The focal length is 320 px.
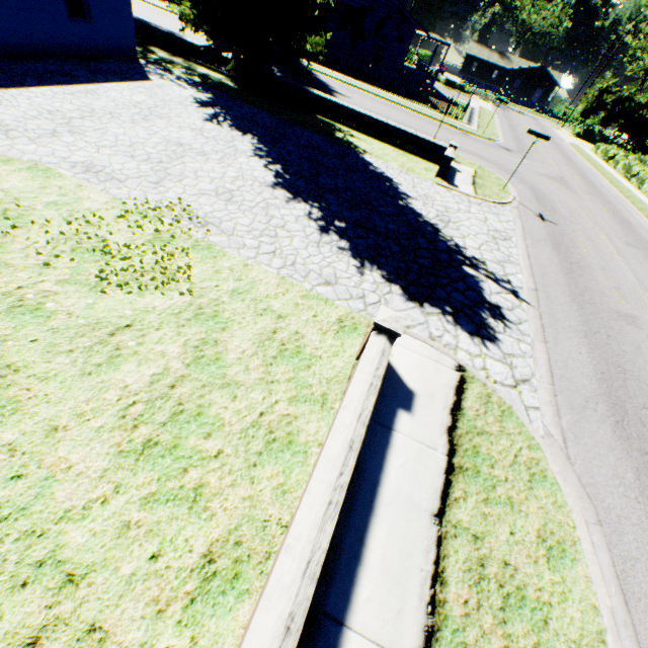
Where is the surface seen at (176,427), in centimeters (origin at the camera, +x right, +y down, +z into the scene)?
(-179, 126, 394)

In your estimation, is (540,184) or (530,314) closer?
(530,314)

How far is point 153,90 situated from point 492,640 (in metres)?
17.1

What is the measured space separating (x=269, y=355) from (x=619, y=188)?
32.7 meters

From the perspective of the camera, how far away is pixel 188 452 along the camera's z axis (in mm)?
3783

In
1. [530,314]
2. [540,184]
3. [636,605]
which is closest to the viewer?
[636,605]

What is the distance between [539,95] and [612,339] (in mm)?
89596

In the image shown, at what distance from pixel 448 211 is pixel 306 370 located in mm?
9390

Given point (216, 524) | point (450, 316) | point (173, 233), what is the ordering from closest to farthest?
point (216, 524), point (173, 233), point (450, 316)

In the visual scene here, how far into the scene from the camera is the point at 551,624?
345cm

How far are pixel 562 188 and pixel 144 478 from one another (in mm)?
25114

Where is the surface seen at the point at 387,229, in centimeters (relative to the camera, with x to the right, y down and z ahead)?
(182, -273, 933)

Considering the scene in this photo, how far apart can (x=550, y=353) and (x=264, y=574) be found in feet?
23.0

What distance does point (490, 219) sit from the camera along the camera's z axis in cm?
1220

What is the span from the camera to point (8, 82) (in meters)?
9.41

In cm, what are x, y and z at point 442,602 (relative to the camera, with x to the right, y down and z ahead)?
(122, 287, 333)

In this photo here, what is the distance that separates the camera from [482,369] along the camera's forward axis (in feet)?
20.0

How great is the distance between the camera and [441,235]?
9984 millimetres

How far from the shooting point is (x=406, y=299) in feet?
23.4

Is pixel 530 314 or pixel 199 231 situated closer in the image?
pixel 199 231

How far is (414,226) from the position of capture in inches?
393

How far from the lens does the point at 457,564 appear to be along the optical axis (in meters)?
3.61
